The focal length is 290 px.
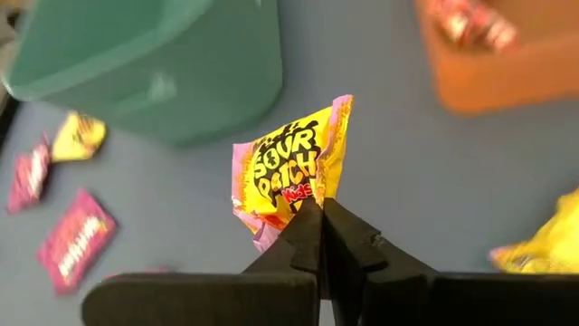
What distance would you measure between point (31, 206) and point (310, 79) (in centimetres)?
35.3

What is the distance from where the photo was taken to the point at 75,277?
26.8 centimetres

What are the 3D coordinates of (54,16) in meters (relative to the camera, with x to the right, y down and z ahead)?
(-0.202, -0.127, 0.247)

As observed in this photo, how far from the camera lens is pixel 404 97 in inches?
8.72

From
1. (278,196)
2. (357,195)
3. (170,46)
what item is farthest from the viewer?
(357,195)

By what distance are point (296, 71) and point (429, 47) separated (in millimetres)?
112

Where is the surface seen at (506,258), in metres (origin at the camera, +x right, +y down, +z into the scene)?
(0.115, 0.050, 0.156)

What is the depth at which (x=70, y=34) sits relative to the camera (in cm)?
25.4

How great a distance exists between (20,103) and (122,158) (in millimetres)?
279

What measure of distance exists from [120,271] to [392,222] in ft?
0.766

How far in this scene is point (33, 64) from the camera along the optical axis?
0.714 feet

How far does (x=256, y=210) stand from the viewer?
127 millimetres

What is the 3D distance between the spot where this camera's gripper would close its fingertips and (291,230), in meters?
0.034

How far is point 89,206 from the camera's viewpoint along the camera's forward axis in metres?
0.296

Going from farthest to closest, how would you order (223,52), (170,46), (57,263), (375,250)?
(57,263) > (223,52) > (170,46) > (375,250)

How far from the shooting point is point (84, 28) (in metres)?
0.270

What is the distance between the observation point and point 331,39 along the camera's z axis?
0.881 feet

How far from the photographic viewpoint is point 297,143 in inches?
4.73

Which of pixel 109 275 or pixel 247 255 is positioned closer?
pixel 247 255

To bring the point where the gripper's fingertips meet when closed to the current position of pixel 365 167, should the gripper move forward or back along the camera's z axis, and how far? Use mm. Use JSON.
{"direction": "forward", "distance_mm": 103}

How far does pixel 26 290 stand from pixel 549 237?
42.9 centimetres

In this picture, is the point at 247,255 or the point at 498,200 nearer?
the point at 498,200

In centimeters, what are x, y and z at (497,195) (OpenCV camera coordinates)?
(12.4, 1.8, 17.6)

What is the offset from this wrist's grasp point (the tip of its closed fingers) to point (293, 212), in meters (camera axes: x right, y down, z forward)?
(-0.009, -0.001, 0.007)

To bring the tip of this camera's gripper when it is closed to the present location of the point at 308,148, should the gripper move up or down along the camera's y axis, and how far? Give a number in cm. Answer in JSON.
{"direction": "up", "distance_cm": 2.6}

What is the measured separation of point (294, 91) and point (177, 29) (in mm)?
122

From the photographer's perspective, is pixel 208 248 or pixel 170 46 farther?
pixel 208 248
